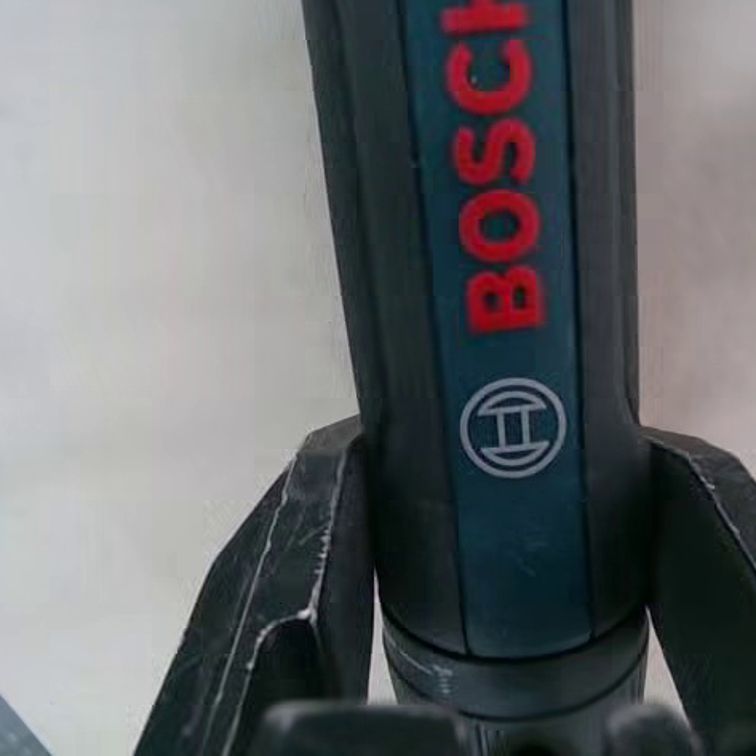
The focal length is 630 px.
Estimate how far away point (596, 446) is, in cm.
7.3
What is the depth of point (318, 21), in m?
0.07
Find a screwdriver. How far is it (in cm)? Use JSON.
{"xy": [475, 107], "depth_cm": 6.0}
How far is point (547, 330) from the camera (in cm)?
6.7
